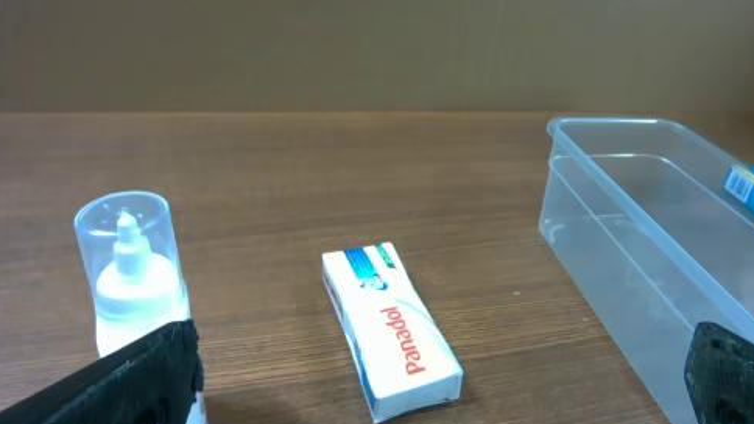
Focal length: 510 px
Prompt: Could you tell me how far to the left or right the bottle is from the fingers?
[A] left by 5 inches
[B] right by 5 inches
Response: A

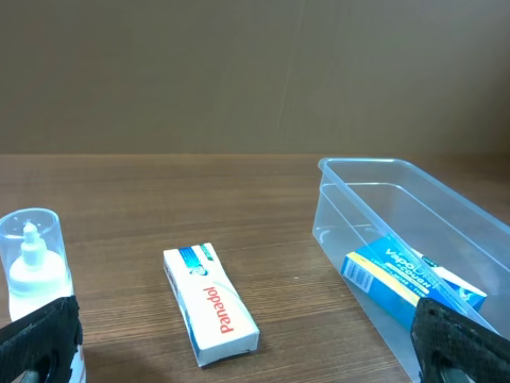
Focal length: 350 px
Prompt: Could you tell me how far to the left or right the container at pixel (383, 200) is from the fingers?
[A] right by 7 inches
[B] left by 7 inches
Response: A

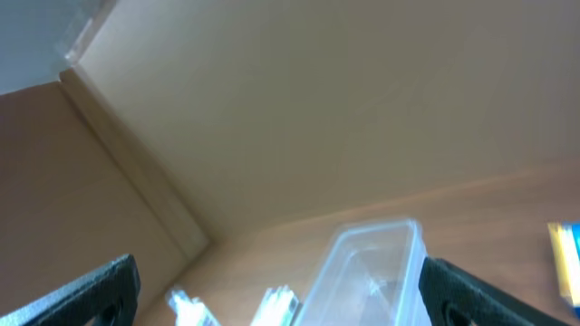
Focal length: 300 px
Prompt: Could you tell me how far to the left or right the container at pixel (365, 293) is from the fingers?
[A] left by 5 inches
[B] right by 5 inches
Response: B

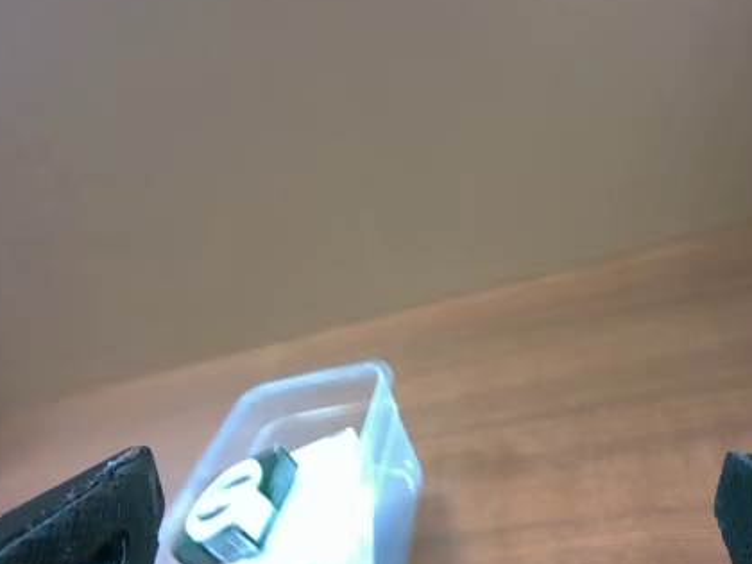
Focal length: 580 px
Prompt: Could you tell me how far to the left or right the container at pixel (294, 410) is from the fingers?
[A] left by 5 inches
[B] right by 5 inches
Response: A

